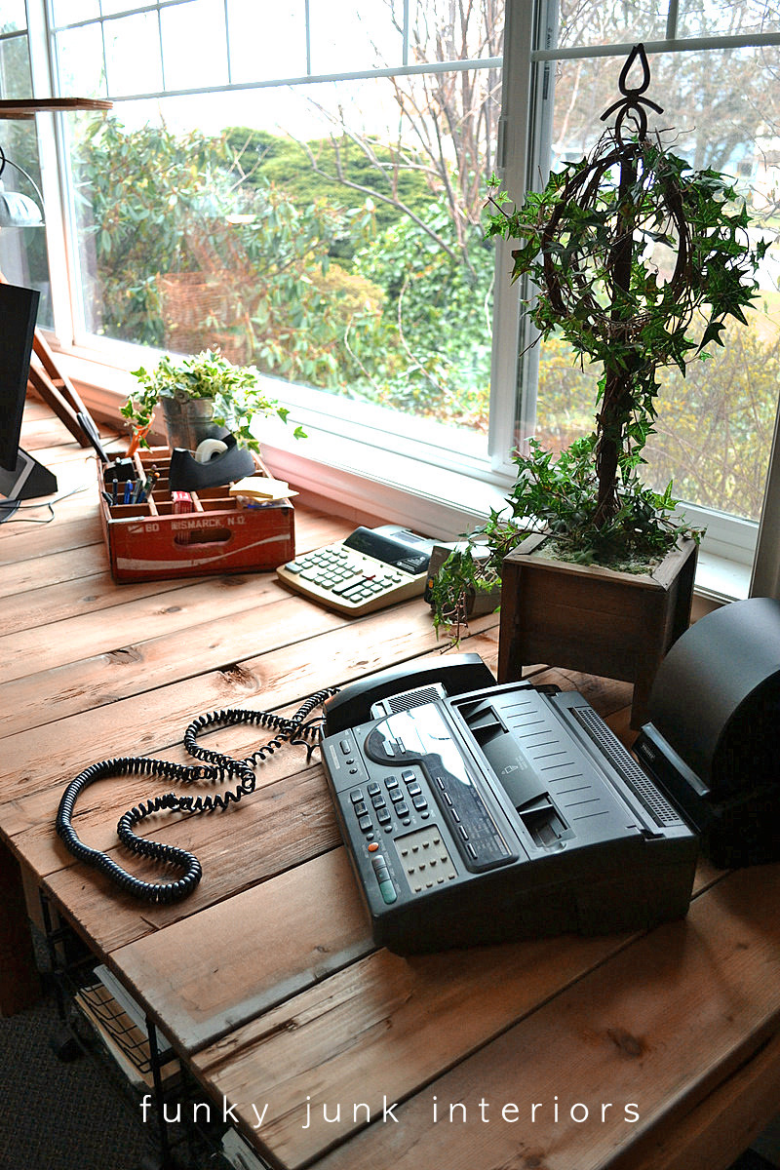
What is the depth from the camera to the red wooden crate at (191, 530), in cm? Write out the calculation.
Edge pixels: (100, 515), (294, 515)
Physical span parallel to the image plane: about 34.1 cm
Apparent span = 294 - 100 = 194 px
Focal length: about 1020 px
Depth = focal length * physical span / apparent span = 1020 * 34.1 / 194 = 179.3 cm
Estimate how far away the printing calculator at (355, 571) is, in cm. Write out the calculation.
Edge pixels: (294, 591), (434, 541)
Physical span parallel to the image plane: about 25.3 cm
Apparent span = sqrt((434 - 294)^2 + (591 - 541)^2) = 149 px
Depth = focal length * physical span / apparent span = 1020 * 25.3 / 149 = 173.2 cm
